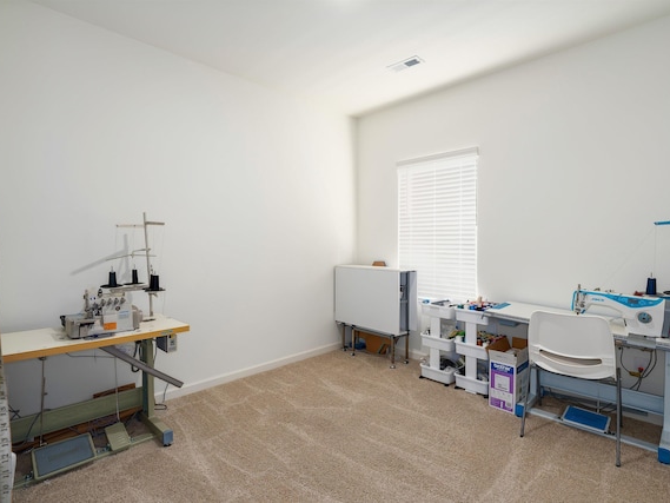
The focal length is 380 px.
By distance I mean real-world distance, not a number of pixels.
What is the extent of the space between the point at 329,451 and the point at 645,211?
111 inches

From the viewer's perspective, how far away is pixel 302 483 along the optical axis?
212 centimetres

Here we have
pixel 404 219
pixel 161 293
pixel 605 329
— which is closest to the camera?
pixel 605 329

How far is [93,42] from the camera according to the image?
279 cm

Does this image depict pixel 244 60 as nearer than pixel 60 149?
No

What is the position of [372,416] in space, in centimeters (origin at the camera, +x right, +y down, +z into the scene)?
(29, 126, 287)

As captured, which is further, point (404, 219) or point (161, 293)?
point (404, 219)

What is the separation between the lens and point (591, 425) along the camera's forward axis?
102 inches

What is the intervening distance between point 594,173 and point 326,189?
8.58ft

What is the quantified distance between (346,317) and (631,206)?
2844 mm

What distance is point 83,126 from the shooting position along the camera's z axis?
276 centimetres

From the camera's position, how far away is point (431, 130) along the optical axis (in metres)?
3.98

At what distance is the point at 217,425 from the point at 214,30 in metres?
2.92

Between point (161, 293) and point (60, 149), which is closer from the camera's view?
point (60, 149)

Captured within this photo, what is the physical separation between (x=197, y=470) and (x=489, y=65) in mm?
3846

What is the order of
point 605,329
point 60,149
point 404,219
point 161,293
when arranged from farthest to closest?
point 404,219 → point 161,293 → point 60,149 → point 605,329

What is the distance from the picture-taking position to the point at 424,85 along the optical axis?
375 cm

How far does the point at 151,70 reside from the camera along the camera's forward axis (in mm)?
3084

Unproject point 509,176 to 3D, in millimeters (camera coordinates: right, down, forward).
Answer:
(1602, -691, 3416)

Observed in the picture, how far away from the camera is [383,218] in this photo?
14.7ft

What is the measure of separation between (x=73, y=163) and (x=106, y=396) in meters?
1.68

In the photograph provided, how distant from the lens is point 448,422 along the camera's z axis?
2762mm

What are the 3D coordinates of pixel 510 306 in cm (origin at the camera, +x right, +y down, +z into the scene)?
(149, 47, 316)
